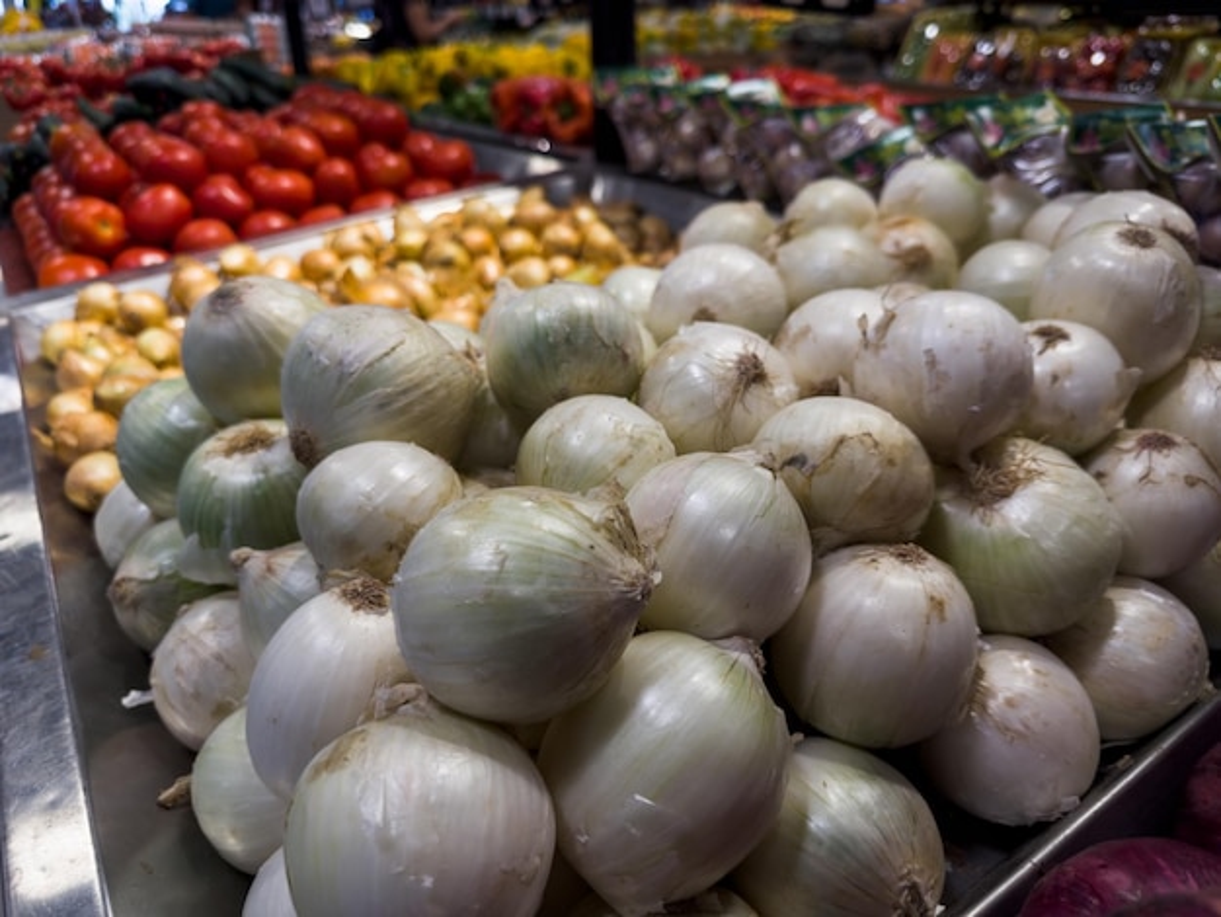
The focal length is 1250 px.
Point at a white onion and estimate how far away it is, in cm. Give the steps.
Pixel: (519, 599)
Edge pixels: (406, 660), (638, 539)
Size in the image = √((638 − 406)² + (660 − 539)²) = 262 px
Real size ≈ 10.4 cm
Distance from the camera = focal length × real size ÷ size in the image = 1250 × 10.4 ÷ 262 = 49.6 cm
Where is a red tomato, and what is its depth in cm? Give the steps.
Pixel: (92, 227)
Edge pixels: (59, 215), (125, 240)
Size in the image = √((125 − 59)² + (240 − 215)²) = 71 px
Real size ≈ 6.1 cm
Distance from the camera = focal length × real size ÷ size in the image = 1250 × 6.1 ÷ 71 = 107.4 cm
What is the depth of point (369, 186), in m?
1.203
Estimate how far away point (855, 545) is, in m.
0.572
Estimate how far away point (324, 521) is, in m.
0.559
